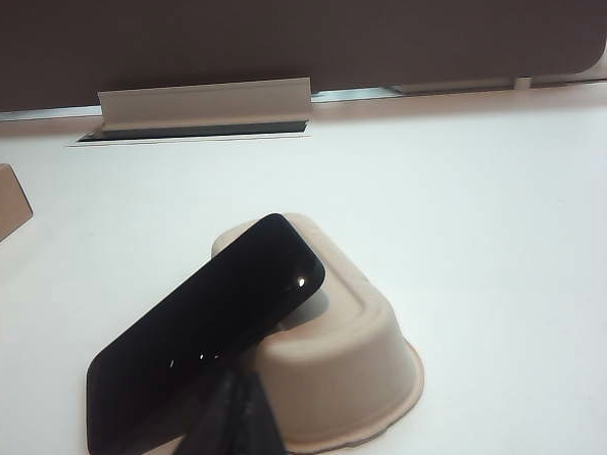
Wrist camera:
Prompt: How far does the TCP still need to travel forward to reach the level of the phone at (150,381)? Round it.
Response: 4 inches.

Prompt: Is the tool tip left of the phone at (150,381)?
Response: Nope.

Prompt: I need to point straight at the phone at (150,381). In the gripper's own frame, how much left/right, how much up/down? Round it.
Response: Left: 3 inches and down: 5 inches.

